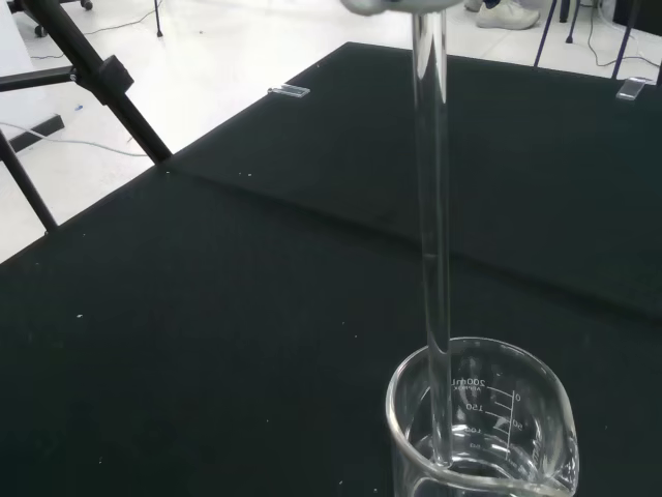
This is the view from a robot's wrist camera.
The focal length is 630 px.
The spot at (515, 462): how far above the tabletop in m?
Its height is 0.038 metres.

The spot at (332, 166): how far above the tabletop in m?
Its height is 0.000 metres.

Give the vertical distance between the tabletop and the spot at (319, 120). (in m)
Its height is 0.000 metres.

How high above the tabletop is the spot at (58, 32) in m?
It's 0.120 metres up.

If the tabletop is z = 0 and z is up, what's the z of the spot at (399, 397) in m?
Its height is 0.094 metres.

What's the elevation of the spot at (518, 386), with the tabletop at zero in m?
Its height is 0.081 metres.

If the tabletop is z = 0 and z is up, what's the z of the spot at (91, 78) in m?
Its height is 0.078 metres.

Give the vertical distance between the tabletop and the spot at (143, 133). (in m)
It's 0.019 metres up.

